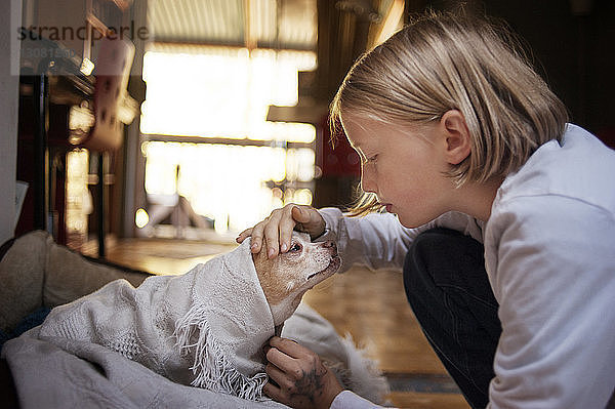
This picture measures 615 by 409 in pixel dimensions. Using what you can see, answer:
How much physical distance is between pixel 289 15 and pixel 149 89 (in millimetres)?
2580

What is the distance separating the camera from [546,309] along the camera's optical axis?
453 millimetres

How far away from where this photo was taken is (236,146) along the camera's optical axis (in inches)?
44.3

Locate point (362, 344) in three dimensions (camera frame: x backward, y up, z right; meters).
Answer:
(-1.20, -0.31, 0.12)

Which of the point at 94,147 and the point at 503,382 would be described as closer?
the point at 503,382

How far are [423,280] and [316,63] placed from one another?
2.18 m

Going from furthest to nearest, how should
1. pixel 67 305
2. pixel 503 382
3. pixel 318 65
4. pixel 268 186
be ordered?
pixel 318 65
pixel 268 186
pixel 67 305
pixel 503 382

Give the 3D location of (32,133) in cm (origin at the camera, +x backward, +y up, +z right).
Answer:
(-125, 16, -63)

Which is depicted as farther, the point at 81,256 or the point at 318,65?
the point at 318,65

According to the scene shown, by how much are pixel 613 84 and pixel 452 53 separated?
1.63 metres

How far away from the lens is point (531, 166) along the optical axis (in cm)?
52

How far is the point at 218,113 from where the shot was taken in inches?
58.6

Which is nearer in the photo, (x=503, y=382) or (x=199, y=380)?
(x=503, y=382)

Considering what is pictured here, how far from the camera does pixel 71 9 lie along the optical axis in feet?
2.71

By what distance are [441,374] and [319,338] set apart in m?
0.35

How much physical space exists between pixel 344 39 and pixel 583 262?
206cm

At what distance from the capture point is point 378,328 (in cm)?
153

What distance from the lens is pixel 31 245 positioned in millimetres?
974

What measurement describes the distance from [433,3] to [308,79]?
1.92 meters

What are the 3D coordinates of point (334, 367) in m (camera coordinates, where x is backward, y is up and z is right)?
(-0.87, -0.26, 0.04)

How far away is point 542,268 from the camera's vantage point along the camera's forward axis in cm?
46

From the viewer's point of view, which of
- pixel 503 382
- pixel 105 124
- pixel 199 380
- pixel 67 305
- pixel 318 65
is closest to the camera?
pixel 503 382

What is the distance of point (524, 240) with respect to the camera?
18.4 inches
